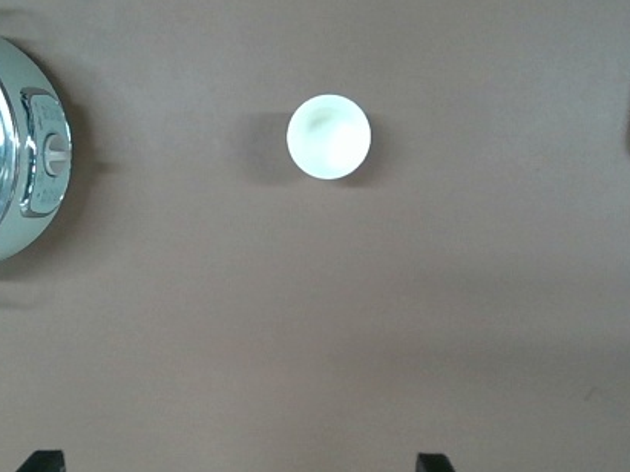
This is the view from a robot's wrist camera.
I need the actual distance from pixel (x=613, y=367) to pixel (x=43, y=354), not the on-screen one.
Approx. 25.3 inches
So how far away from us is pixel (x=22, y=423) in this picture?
Approx. 26.3 inches
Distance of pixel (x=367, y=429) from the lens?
Approx. 26.6 inches
